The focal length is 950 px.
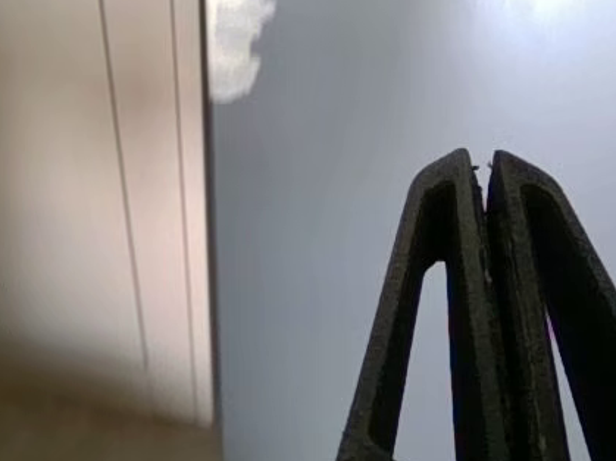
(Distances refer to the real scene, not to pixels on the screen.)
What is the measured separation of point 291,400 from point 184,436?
0.262 metres

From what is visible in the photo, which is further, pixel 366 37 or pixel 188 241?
pixel 188 241

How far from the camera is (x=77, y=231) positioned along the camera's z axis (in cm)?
89.0

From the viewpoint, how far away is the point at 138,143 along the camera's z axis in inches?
30.99

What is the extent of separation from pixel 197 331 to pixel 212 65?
435 millimetres

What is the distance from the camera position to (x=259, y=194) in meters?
0.681

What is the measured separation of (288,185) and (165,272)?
282 mm

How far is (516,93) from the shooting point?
1.880 feet

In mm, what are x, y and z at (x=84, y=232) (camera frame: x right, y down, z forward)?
(-201, 2, 889)

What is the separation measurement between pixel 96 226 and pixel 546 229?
0.793 metres

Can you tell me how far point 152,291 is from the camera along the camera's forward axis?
941mm

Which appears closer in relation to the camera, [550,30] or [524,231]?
[524,231]

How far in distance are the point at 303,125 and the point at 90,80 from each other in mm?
208

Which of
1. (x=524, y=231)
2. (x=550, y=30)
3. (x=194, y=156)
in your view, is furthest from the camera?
(x=194, y=156)

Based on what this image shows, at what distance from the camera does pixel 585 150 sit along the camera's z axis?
0.596 meters

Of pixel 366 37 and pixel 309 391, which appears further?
pixel 309 391

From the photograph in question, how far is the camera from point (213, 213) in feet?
2.328

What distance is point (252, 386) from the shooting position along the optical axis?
0.882m

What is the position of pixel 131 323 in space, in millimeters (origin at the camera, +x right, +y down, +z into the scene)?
(-178, 95, 993)

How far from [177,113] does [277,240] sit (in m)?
0.132

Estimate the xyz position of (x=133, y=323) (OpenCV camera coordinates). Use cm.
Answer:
(-17.6, 9.5, 99.3)

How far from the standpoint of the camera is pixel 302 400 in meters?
0.885

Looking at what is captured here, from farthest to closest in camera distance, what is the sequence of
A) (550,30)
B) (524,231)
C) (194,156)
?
(194,156), (550,30), (524,231)
